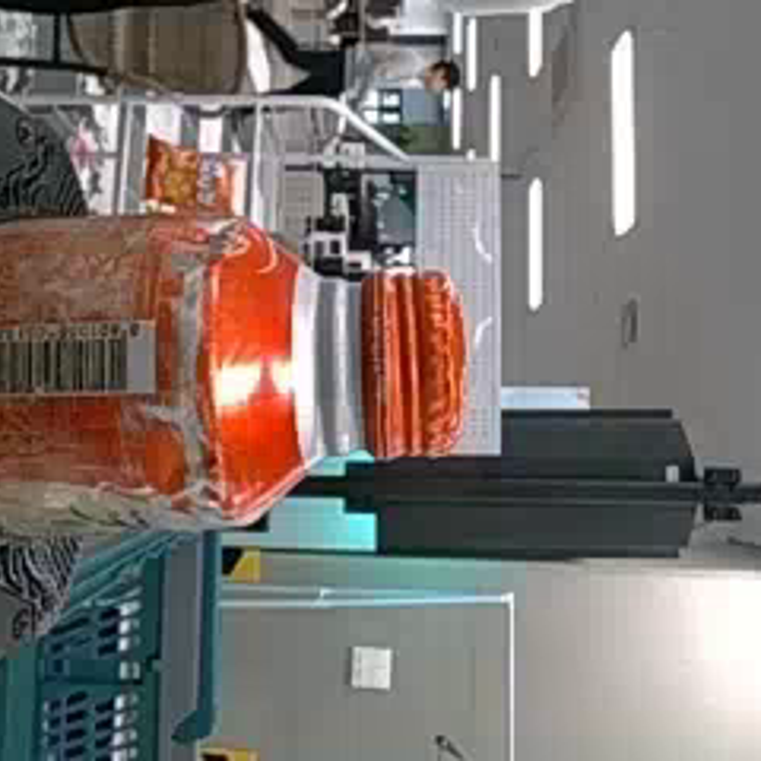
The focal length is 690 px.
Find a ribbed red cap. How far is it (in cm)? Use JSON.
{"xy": [416, 366], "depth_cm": 13.7}
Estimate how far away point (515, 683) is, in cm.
217.4
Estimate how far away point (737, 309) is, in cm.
299.9
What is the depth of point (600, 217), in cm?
476.5
